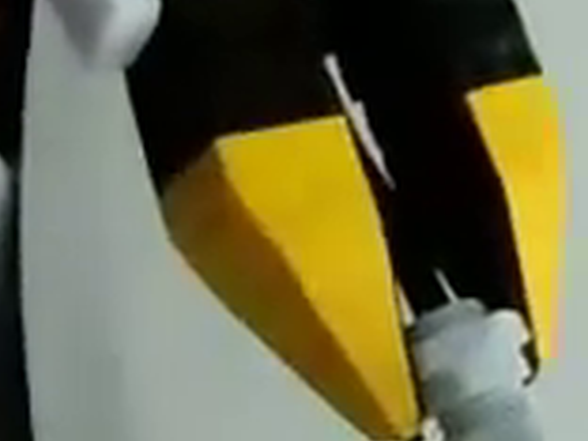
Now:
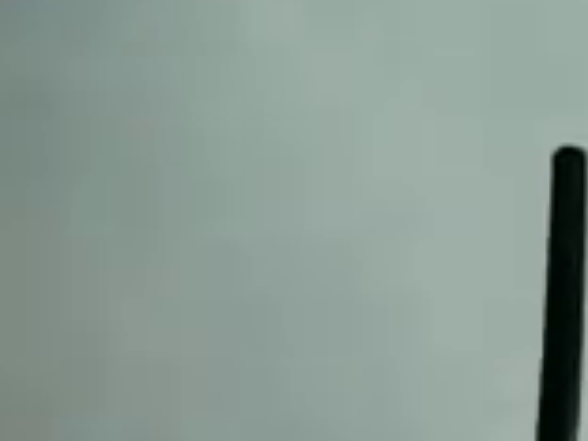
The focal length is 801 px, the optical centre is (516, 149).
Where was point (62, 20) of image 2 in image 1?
hidden
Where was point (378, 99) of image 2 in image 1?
[578, 198]
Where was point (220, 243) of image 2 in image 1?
hidden
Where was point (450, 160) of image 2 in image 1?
out of view
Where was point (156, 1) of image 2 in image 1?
hidden
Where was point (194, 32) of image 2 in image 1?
hidden
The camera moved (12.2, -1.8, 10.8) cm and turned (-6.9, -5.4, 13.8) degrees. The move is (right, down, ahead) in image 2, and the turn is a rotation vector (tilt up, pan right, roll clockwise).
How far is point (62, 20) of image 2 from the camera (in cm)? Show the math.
In image 1: hidden, so can't triangulate
Depth ≈ 31.4 cm
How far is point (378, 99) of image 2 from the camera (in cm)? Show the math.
In image 1: (578, 198)
Lens distortion: small
Without the rotation = (578, 198) rotated by (6.9, 5.4, -13.8) degrees = (653, 77)
Disparity in x = 653 − 378 = 275 px
Pixels from centre = 653 − 516 = 137 px
Depth = (focal length × move right − pixels from centre × move ahead) / disparity = (801 × 12.2 − 137 × 10.8) / 275 = (9772.2 − 1479.6) / 275 = 8292.6 / 275 = 30.2 cm
